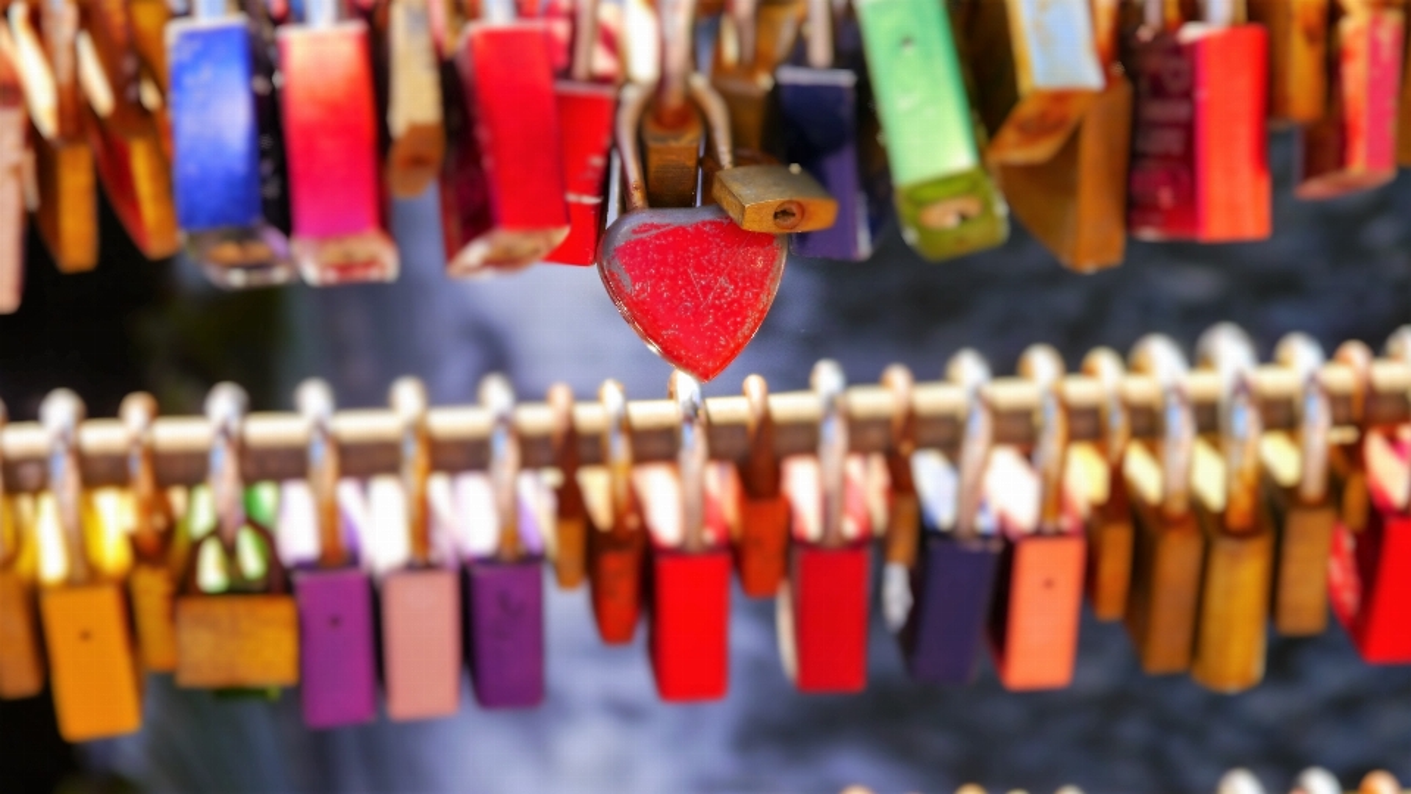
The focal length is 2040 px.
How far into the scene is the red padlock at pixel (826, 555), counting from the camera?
About 15.4 inches.
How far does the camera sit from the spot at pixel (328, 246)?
About 12.4 inches.
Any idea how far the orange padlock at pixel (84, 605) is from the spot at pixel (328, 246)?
About 3.8 inches.
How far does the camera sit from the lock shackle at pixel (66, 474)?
About 14.0 inches.
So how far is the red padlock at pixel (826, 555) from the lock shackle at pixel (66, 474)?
About 5.5 inches.
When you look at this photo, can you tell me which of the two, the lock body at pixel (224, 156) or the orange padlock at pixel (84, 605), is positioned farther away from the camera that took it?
The orange padlock.
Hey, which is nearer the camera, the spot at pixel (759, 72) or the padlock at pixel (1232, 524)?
The spot at pixel (759, 72).
